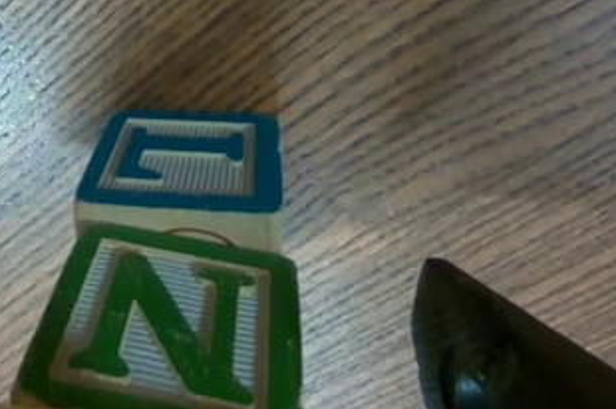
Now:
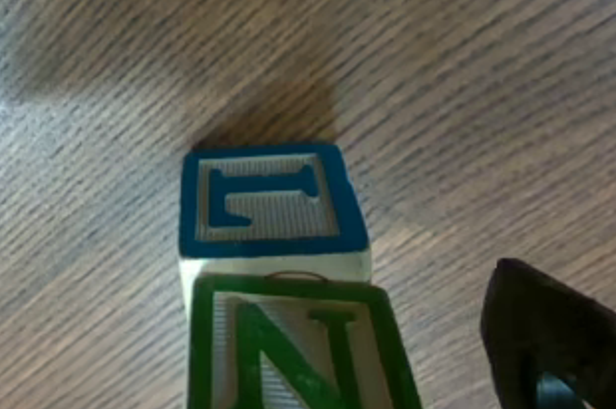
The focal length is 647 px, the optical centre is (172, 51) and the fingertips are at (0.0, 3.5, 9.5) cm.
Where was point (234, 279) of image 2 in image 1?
[129, 230]
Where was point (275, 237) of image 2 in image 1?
[183, 192]
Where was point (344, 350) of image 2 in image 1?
[230, 312]
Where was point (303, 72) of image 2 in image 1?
[244, 33]
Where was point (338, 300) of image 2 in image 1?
[238, 264]
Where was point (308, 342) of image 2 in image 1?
[192, 299]
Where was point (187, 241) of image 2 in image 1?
[88, 187]
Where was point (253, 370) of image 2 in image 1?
[119, 317]
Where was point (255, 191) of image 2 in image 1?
[176, 150]
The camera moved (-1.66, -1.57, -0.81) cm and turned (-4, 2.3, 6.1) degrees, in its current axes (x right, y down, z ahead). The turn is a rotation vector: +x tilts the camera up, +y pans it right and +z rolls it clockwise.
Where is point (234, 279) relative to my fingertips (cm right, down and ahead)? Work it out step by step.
In image 1: (129, 230)
Lens distortion: small
With the camera's turn undone = (129, 230) rotated by (4, -2.3, -6.1) degrees = (120, 188)
Disparity in x = 120 − 234 = -114 px
Pixels from centre = 120 − 172 = -52 px
Depth = (focal length × move right − pixels from centre × move ahead) / disparity = (647 × (-1.66) − (-52) × (-0.81)) / (-114) = (-1074.02 − 42.12) / (-114) = -1116.14 / (-114) = 9.8 cm
Right of the camera = (x − centre x) × depth / focal length = (234 − 172) × 9.8 / 647 = 0.9 cm
Down from the camera = (y − centre y) × depth / focal length = (279 − 51) × 9.8 / 647 = 3.5 cm
Offset = (right, down, depth) − fingertips = (0.9, 3.5, 9.8) − (0.0, 3.5, 9.5) = (0.9, 0.0, 0.3) cm
If I closed now, would that point be between the fingertips? yes
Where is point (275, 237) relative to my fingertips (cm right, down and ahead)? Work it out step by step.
In image 1: (183, 192)
Lens distortion: small
With the camera's turn undone = (183, 192) rotated by (4, -2.3, -6.1) degrees = (169, 145)
Disparity in x = 169 − 275 = -106 px
Pixels from centre = 169 − 172 = -3 px
Depth = (focal length × move right − pixels from centre × move ahead) / disparity = (647 × (-1.66) − (-3) × (-0.81)) / (-106) = (-1074.02 − 2.43) / (-106) = -1076.45 / (-106) = 10.2 cm
Right of the camera = (x − centre x) × depth / focal length = (275 − 172) × 10.2 / 647 = 1.6 cm
Down from the camera = (y − centre y) × depth / focal length = (237 − 51) × 10.2 / 647 = 2.9 cm
Offset = (right, down, depth) − fingertips = (1.6, 2.9, 10.2) − (0.0, 3.5, 9.5) = (1.6, -0.6, 0.7) cm
If I closed now, would that point be between the fingertips? maybe
